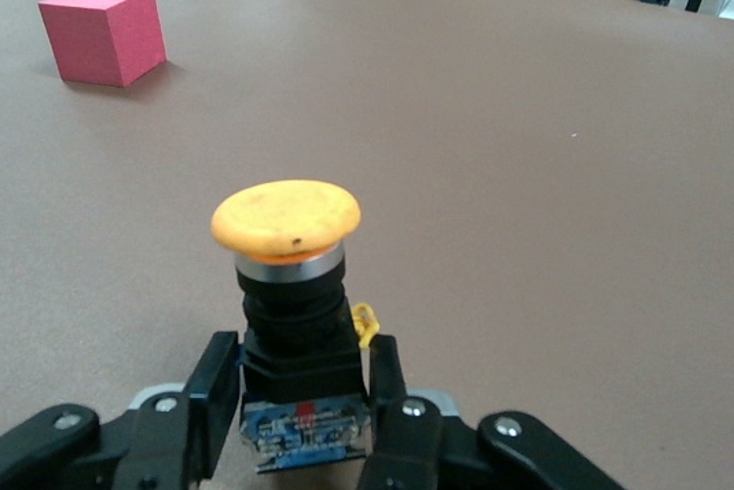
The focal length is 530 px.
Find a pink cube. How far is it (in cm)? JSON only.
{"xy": [102, 26], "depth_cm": 37.2}
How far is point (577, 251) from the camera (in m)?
0.248
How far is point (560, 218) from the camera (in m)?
0.269
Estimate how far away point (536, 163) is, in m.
0.310
